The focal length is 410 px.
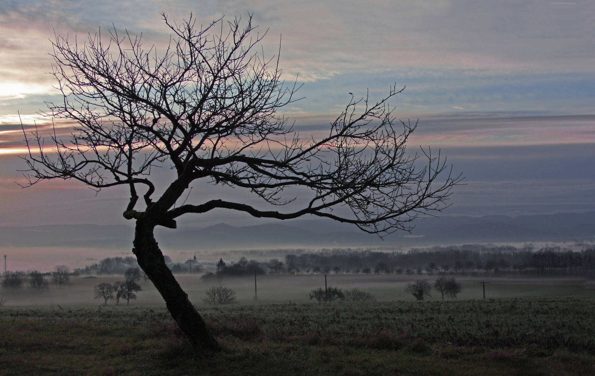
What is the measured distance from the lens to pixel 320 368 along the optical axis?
9.12 metres

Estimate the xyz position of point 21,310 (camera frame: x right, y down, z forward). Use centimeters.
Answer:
(-1777, 787, 2641)

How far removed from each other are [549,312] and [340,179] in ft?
57.8

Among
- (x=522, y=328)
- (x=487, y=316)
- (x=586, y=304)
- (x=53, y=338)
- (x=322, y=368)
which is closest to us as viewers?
(x=322, y=368)

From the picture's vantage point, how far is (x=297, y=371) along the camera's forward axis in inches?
349

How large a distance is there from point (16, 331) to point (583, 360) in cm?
1592

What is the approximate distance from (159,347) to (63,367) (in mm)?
2175

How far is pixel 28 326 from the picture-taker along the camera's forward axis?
44.8ft

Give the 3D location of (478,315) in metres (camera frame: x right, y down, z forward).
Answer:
(8.99, 6.35, 20.44)

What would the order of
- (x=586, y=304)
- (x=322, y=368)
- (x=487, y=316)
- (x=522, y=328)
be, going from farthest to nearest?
(x=586, y=304) → (x=487, y=316) → (x=522, y=328) → (x=322, y=368)

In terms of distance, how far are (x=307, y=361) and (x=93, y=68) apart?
8886mm

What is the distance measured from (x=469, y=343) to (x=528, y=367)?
288 centimetres

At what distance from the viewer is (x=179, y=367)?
8.65 metres

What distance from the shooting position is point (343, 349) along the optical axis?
435 inches

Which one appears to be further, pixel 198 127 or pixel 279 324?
pixel 279 324

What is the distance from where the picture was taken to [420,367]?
9344mm

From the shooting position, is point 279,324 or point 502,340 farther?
point 279,324

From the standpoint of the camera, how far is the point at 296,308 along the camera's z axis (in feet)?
87.1

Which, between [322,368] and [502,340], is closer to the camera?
[322,368]

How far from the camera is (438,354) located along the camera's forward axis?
10.7 metres

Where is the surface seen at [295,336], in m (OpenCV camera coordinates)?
(-0.07, 4.56, 12.62)

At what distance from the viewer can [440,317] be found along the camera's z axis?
1956 cm

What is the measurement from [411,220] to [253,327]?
6.87 m
